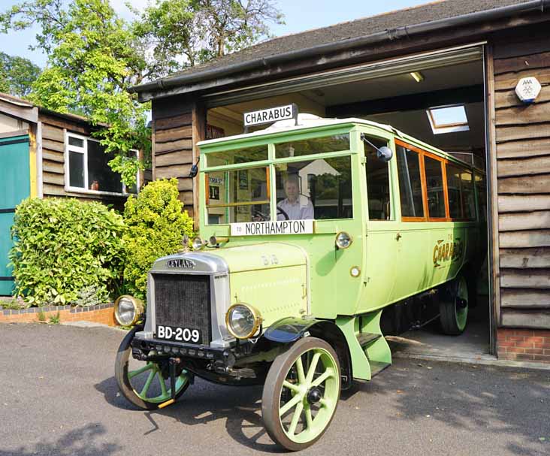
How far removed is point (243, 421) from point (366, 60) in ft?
16.6

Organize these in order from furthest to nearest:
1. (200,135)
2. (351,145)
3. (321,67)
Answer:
(200,135) > (321,67) > (351,145)

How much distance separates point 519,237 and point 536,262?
1.14ft

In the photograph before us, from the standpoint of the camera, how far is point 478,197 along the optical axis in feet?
29.2

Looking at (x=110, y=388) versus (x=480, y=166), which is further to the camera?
(x=480, y=166)

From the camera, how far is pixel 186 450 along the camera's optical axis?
384 centimetres

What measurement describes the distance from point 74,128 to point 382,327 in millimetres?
8950

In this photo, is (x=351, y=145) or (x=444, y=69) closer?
(x=351, y=145)

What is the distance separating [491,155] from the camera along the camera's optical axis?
6367mm

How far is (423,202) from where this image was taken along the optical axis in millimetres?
6156

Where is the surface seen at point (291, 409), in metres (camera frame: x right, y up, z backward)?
(0.15, -1.59, -4.47)

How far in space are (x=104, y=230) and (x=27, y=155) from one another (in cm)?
301

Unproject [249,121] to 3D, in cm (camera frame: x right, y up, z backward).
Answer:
(-26, 110, -525)

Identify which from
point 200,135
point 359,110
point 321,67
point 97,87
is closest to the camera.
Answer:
point 321,67

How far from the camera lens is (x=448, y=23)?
20.4 feet

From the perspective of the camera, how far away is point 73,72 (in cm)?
1566

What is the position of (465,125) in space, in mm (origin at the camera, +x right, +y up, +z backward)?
(4786, 2568, -12820)

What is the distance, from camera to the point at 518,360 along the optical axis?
245 inches

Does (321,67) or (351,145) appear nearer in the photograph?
(351,145)

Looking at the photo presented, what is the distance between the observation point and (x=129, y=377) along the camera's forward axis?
15.1ft

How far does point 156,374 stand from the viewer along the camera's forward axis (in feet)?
16.8

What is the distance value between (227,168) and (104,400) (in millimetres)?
2618

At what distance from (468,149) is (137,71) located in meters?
11.7
